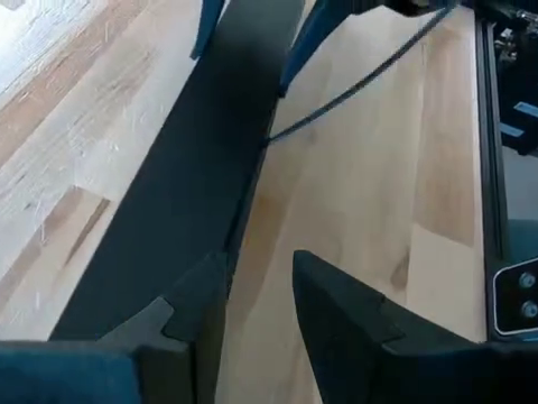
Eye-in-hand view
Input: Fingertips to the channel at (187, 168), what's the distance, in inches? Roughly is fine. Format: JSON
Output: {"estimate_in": 3}
